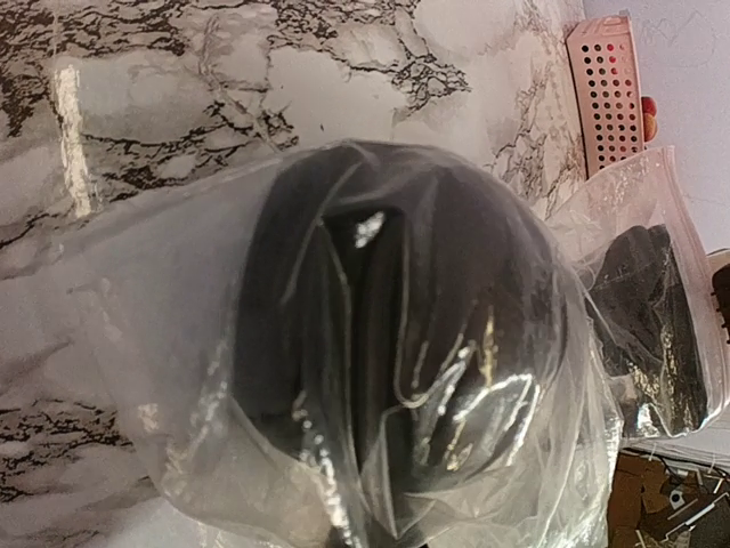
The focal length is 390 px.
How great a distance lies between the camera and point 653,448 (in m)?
0.678

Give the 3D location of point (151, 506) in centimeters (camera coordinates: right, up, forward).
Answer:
(-5.9, -6.0, 7.9)

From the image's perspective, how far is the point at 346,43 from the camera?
113 mm

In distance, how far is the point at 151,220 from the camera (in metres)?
0.076

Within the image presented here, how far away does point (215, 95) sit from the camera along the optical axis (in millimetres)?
83

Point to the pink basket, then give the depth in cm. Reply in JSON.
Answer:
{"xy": [603, 80], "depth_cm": 36.0}

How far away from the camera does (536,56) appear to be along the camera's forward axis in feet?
0.890

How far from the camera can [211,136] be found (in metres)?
0.085

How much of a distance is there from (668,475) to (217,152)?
1064 millimetres

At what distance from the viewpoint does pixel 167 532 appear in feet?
0.269

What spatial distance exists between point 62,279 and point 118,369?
0.024 metres

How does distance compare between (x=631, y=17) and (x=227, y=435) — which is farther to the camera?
(x=631, y=17)

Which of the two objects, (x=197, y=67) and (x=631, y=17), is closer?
(x=197, y=67)

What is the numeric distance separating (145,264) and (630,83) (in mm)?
496

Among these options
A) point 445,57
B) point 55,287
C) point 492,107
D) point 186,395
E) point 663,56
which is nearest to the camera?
point 55,287

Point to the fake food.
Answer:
(400, 331)

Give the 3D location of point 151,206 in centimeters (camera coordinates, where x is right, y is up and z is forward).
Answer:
(-5.0, 1.7, 7.6)

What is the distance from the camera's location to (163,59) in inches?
2.79
